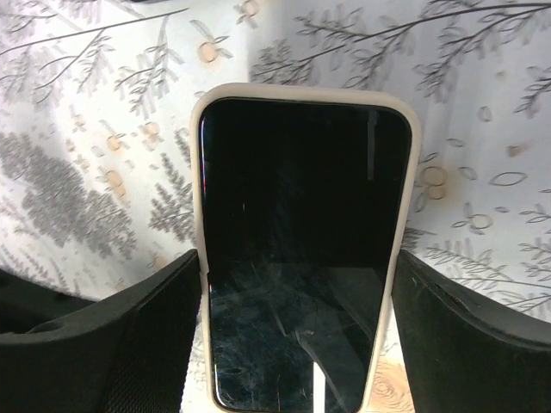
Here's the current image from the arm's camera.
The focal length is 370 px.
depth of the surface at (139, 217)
23.4 cm
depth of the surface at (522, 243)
12.9 cm
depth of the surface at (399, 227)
12.8 cm
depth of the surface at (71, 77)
20.9 cm
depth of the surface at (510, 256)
13.3 cm
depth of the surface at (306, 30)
13.6 cm
